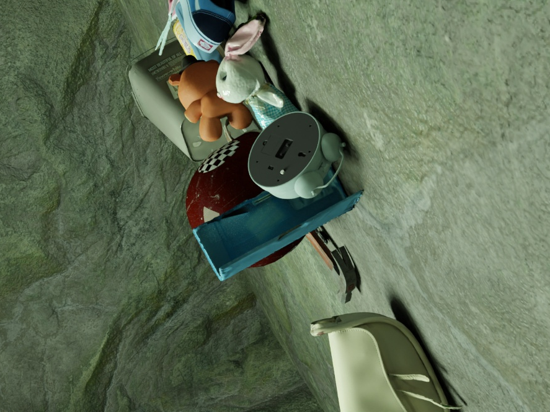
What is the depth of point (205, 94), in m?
0.954
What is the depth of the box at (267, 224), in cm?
81.4
